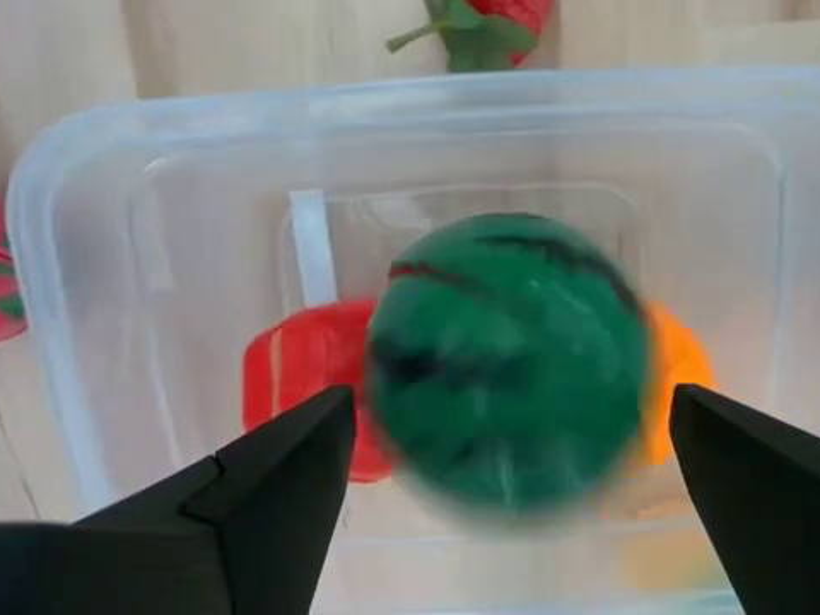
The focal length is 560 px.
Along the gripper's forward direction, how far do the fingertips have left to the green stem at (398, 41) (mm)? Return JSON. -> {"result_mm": 97}
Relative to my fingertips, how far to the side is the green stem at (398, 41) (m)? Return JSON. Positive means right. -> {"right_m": -0.032}
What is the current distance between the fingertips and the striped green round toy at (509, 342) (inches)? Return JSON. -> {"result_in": 0.5}
